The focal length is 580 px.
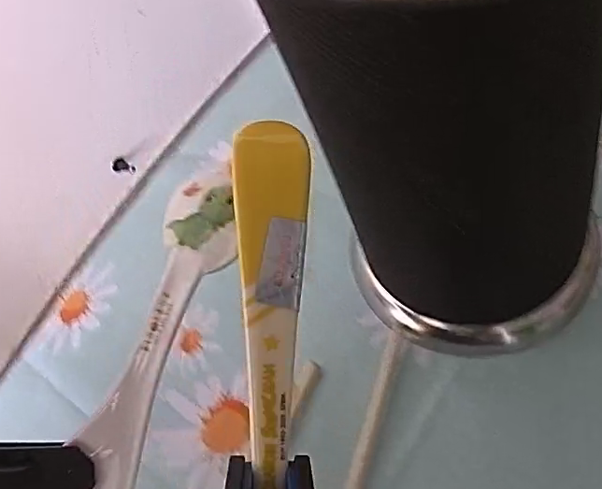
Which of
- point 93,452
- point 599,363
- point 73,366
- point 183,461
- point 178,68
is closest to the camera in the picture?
point 93,452

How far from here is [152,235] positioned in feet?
1.11

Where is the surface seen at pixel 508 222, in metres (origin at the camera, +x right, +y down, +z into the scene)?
(0.067, -0.008, 0.177)

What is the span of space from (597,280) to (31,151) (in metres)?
1.46

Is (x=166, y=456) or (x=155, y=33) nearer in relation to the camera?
(x=166, y=456)

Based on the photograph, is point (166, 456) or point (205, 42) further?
point (205, 42)

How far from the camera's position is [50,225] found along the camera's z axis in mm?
1518

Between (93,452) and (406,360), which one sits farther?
(406,360)

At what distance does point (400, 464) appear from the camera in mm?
220

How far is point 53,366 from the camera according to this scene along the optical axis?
30.7cm

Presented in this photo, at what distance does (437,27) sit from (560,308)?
155 millimetres

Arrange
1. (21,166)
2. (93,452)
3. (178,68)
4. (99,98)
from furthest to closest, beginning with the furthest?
1. (178,68)
2. (99,98)
3. (21,166)
4. (93,452)

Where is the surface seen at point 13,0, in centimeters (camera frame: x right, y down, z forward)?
(-68.6, -63.3, 120.4)

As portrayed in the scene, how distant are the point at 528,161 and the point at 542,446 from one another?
4.70 inches

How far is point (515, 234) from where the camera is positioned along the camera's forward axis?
0.18 meters

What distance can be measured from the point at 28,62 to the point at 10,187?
0.34 meters

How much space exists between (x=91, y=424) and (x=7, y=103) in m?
1.37

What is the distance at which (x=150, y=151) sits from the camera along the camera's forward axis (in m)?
1.73

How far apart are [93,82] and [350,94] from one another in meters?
1.51

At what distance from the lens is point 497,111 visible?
0.14m

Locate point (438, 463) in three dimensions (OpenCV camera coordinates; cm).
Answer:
(5.7, 8.7, 21.6)

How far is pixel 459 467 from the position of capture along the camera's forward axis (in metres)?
0.21

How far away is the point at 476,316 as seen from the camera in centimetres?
22.8
